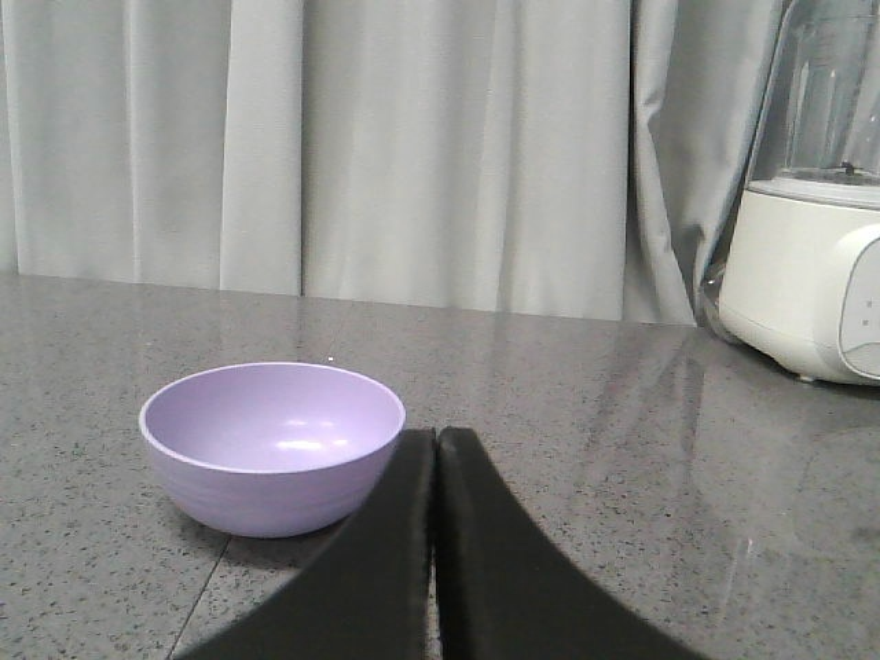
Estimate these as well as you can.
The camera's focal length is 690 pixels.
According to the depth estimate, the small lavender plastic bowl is 40.6 centimeters from the camera.
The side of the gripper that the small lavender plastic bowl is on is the left.
